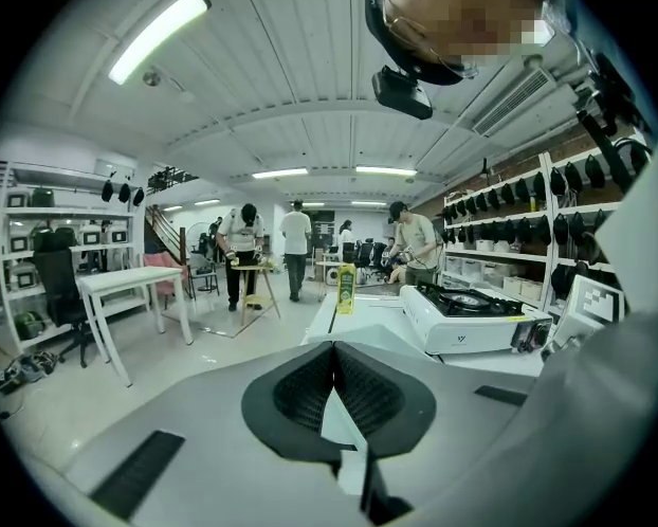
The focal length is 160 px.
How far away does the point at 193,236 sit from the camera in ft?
14.334

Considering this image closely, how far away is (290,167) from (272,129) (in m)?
1.491

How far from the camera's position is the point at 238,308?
7.719ft

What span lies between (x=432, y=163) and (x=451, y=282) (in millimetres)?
2699

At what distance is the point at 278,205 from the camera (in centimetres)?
487.1

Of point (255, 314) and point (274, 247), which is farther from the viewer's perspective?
point (274, 247)

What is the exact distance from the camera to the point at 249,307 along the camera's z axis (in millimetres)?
2424

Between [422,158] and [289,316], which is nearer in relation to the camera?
[289,316]

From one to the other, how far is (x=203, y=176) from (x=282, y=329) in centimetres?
419.8

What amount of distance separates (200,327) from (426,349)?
2.365 metres

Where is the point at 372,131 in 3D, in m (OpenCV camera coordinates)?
(0.745, -2.266, 2.235)

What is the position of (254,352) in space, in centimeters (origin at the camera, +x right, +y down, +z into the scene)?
(-73.7, 88.3, 137.9)

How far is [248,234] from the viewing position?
78.77 inches

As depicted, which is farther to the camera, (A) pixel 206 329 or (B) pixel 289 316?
(B) pixel 289 316

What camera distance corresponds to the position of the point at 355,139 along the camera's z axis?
2.491 metres

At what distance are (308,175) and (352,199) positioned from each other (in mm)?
1690

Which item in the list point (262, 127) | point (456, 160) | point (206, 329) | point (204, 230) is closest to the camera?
point (206, 329)

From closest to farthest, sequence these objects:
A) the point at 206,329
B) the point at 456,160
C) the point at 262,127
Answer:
the point at 206,329 < the point at 262,127 < the point at 456,160

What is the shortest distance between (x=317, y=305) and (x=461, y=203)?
299.8 centimetres

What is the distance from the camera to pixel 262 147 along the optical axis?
2701 millimetres

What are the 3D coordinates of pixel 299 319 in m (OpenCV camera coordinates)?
(-0.415, 0.792, 2.188)

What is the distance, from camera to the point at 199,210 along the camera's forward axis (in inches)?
175.00

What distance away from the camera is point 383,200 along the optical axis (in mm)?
4923
